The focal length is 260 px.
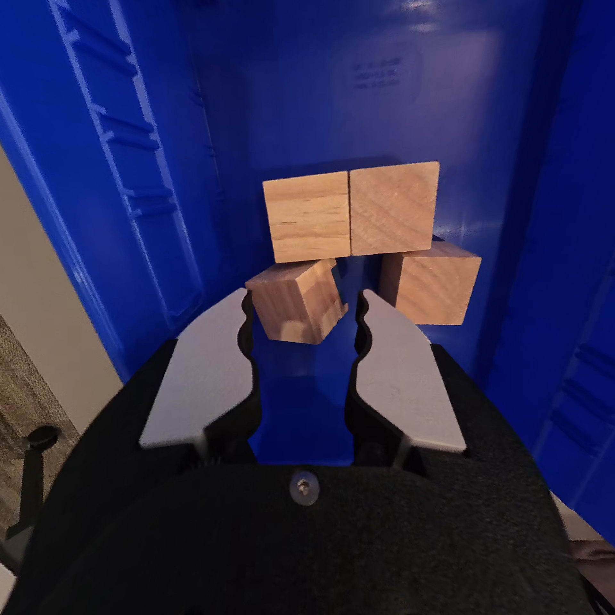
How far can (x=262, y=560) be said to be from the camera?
0.041 m

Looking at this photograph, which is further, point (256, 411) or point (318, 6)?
point (318, 6)

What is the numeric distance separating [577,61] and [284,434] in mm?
274

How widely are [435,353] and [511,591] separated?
0.058 m

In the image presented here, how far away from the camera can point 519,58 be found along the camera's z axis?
0.125m

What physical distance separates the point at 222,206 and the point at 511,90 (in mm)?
163

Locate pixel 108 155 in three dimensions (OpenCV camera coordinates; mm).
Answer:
(-63, -48, 82)

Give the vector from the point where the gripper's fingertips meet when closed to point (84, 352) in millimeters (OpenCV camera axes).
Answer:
(-180, 44, 65)

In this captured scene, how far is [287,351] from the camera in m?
0.202

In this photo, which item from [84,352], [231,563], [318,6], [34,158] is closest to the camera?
[231,563]

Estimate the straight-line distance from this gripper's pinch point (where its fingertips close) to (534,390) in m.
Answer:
0.159

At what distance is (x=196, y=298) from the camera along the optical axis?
0.409 feet

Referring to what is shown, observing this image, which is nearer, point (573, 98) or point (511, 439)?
point (511, 439)

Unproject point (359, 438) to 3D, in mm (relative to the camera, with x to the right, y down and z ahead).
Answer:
(15, 39, 76)

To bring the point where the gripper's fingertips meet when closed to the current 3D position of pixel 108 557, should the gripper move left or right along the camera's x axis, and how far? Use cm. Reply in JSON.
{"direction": "left", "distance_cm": 3.0}

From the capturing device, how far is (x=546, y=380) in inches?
6.11

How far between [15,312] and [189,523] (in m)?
0.254

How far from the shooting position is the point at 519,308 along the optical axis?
169mm

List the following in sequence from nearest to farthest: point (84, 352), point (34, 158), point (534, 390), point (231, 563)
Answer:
point (231, 563) → point (34, 158) → point (534, 390) → point (84, 352)

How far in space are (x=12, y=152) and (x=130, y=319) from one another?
5.0cm

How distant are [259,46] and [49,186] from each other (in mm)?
122

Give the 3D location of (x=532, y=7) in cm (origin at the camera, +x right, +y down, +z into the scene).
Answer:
(10.3, -13.7, 11.8)

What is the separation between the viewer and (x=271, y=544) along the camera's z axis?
0.139ft

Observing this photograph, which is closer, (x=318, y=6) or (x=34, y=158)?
(x=34, y=158)

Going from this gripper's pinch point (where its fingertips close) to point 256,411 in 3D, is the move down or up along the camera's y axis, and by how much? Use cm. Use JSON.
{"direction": "down", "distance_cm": 3.8}

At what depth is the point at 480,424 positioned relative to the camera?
0.066 m

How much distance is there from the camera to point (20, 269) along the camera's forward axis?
0.181 m
